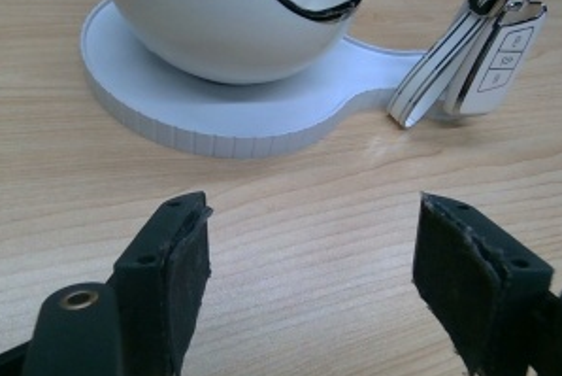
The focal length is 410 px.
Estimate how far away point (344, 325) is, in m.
0.172
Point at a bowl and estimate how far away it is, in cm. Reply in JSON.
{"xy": [232, 21], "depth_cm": 17.4}
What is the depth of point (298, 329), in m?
0.168
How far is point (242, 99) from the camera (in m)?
0.230
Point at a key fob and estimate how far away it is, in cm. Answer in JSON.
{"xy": [496, 59], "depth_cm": 23.2}
